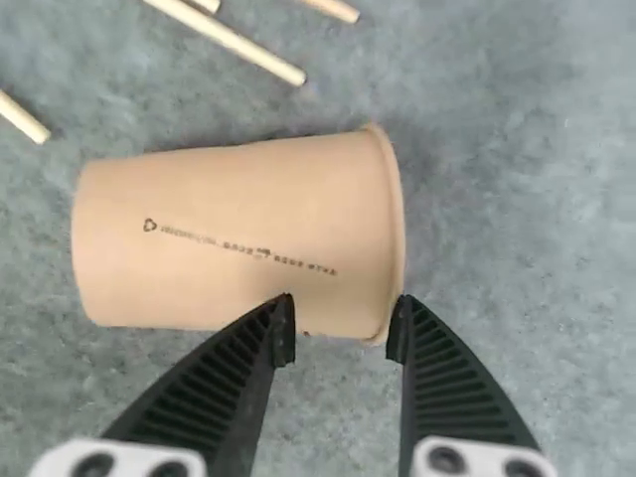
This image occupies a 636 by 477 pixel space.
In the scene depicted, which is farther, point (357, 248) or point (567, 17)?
point (567, 17)

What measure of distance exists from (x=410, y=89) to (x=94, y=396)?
0.18 metres

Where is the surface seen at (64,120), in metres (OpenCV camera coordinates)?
(-0.090, -0.041, 0.154)

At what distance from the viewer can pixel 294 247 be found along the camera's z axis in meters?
0.13

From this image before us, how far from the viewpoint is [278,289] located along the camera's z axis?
0.13 meters

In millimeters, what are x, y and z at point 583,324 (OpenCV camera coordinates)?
(147, 49, 257)

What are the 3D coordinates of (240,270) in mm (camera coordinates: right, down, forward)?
(-25, 9, 130)

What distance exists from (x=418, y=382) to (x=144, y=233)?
8.3 centimetres

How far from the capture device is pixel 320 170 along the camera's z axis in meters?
0.13

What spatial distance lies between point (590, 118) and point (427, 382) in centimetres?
18.8

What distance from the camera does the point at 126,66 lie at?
155 millimetres

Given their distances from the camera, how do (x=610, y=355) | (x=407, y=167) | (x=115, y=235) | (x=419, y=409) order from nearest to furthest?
(x=419, y=409)
(x=115, y=235)
(x=407, y=167)
(x=610, y=355)

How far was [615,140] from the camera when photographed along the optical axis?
230 mm

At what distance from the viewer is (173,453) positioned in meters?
0.07

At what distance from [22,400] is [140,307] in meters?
0.09

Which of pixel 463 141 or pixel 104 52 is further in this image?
pixel 463 141

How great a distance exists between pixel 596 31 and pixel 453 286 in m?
0.14

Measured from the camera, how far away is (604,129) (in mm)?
226

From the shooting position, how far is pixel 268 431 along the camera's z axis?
21.4cm

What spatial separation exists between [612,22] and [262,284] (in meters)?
0.21

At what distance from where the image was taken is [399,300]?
0.454 feet

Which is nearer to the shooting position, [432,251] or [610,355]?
[432,251]

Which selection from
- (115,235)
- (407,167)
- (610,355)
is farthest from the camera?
(610,355)
